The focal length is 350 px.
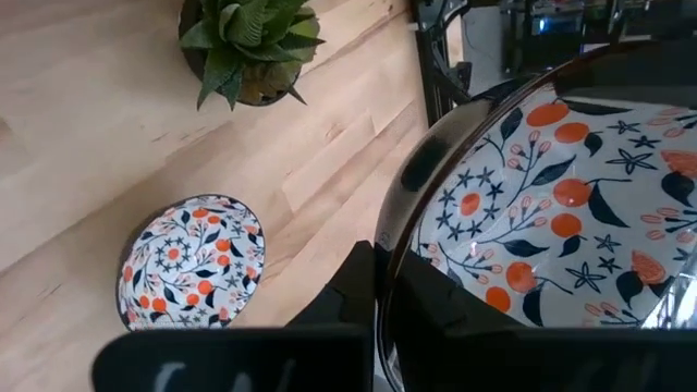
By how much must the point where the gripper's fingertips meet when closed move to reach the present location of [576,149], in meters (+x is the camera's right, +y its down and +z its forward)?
(0.075, -0.038, 0.022)

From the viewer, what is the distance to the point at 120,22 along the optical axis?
0.816 feet

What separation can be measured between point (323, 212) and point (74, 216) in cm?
27.3

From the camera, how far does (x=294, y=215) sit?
425 millimetres

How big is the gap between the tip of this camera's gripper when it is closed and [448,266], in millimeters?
41

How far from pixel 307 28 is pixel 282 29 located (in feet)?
0.124

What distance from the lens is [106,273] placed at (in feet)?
0.887

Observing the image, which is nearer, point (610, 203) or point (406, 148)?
point (610, 203)

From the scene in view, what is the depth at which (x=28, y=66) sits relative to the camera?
215mm

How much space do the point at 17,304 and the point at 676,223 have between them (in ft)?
1.197

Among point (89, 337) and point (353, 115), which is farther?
point (353, 115)

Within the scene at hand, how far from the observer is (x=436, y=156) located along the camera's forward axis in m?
0.090

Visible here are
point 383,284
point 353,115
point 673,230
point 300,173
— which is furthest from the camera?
point 353,115

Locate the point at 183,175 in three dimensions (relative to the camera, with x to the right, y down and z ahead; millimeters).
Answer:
(-146, -21, 306)

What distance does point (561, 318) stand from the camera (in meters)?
0.143

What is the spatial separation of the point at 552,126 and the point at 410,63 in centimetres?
49.3

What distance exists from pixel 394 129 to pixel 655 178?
46.0 centimetres

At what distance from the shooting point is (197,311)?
0.301 meters

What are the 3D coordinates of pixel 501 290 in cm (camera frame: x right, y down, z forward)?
(6.2, 3.7, 14.5)

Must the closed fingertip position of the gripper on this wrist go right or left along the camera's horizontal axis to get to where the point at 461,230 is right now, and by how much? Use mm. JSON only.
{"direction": "right", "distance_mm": 33}

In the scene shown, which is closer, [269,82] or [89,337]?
[269,82]

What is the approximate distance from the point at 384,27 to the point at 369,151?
0.178 m

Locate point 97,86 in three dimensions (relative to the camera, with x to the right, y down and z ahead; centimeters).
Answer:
(-17.8, -7.9, 24.5)

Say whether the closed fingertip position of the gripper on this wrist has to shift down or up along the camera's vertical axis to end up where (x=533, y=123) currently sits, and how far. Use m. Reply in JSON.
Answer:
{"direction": "up", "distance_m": 0.046}

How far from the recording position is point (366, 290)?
7.3 cm

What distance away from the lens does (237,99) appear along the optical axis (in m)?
0.255

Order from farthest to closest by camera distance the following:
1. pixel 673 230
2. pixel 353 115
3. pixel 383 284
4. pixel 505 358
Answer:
pixel 353 115 → pixel 673 230 → pixel 383 284 → pixel 505 358
